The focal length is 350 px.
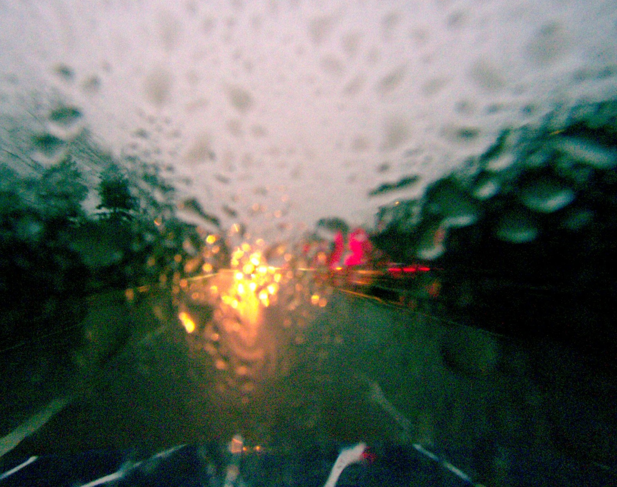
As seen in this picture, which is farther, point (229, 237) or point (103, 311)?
point (103, 311)

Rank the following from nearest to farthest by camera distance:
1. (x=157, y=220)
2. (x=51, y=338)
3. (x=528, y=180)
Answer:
(x=51, y=338), (x=528, y=180), (x=157, y=220)

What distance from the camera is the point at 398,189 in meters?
21.8

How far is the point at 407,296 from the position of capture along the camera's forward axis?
14969mm

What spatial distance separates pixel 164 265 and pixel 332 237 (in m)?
37.0

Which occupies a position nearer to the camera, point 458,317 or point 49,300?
point 458,317

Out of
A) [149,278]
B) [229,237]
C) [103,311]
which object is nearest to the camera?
[229,237]

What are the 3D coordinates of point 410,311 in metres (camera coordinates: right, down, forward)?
(3.29, 2.35, 12.42)

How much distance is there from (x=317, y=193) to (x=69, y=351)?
57.5ft

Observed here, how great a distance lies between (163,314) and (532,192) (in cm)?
3505

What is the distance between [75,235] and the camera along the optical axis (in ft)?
137

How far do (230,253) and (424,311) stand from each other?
997 cm

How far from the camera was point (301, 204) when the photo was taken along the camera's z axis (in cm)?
2245

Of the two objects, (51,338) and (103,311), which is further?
(103,311)

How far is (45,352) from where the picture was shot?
6628mm

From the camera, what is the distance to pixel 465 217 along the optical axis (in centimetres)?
4284

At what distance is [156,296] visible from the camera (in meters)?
20.5

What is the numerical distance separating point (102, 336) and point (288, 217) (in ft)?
50.6

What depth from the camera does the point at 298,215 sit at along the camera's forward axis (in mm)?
22370

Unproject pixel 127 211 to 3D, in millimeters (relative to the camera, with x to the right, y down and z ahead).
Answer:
(-23683, -4211, 41807)

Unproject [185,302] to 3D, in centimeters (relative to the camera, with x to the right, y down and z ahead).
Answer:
(-619, 295, 1633)

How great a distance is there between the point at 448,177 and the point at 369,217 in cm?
3512

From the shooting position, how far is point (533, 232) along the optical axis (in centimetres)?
3886
